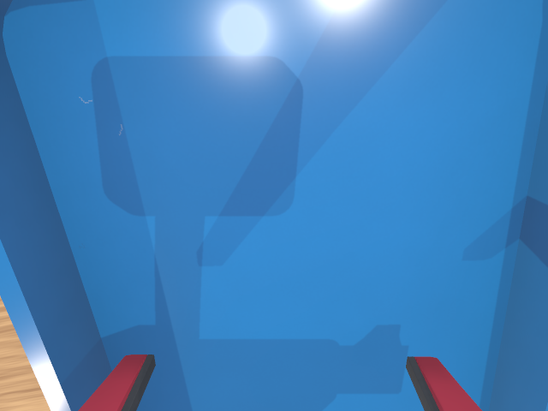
Please tell me the depth of the spot at (x=100, y=41) as seen from the camera. Measure in centimeters. Just the number.

9.2

How far away does the tray at (x=276, y=199) sit from the point where this was shot? Measure in centimeters. Just the number.

10.7

Does the spot at (x=480, y=244) sit beyond the 7.4 cm mark from the camera? Return a boolean.

true

